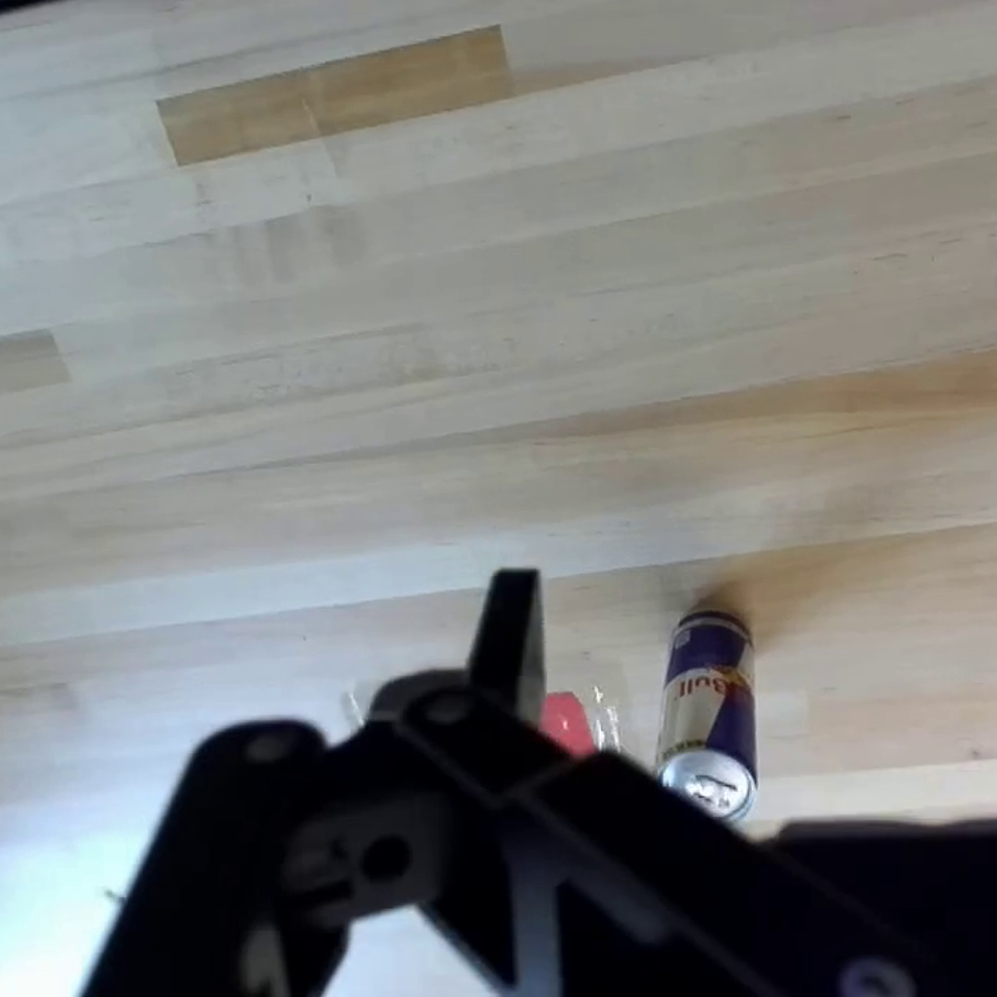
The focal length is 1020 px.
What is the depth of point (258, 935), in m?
0.086
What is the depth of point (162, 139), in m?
0.536
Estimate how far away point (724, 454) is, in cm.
57.3
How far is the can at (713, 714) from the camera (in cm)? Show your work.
Actual size: about 4.9 cm
Opposite edges: (662, 716), (754, 714)
Size in the image = sqrt((754 - 662)^2 + (716 - 714)^2) = 92 px
Depth = focal length * actual size / size in the image = 1020 * 4.9 / 92 = 54.3 cm
